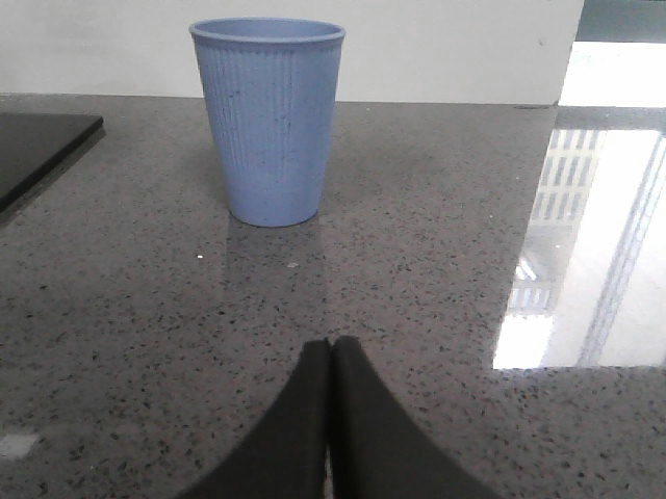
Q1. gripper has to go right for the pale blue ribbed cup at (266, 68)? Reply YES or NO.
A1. NO

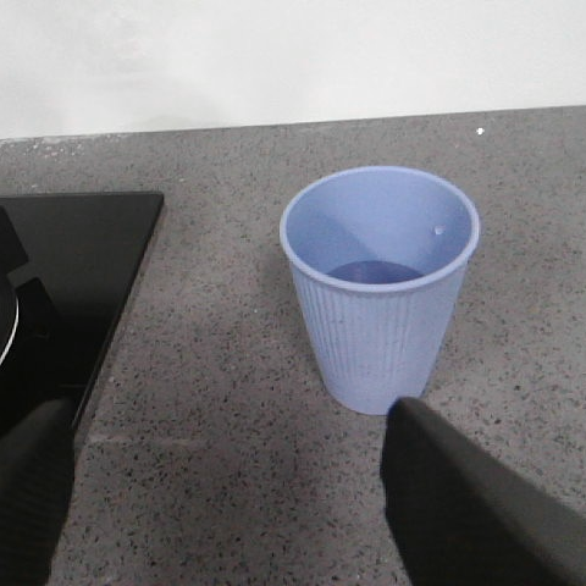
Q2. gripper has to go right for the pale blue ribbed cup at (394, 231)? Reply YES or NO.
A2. YES

